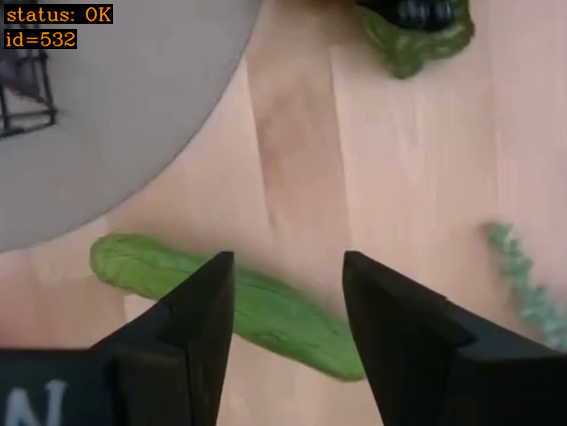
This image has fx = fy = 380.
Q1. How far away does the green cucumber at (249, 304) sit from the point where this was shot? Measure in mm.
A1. Approx. 196 millimeters

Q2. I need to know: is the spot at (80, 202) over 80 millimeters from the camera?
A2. Yep

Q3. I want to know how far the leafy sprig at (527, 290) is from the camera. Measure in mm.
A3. Approx. 259 millimeters

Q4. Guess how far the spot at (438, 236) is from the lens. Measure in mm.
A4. Approx. 255 millimeters

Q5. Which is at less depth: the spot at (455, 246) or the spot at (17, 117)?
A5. The spot at (17, 117)

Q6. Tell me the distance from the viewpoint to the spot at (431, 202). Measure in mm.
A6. Approx. 251 millimeters

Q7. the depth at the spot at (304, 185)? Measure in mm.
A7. Approx. 234 millimeters

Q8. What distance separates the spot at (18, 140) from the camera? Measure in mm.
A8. Approx. 194 millimeters

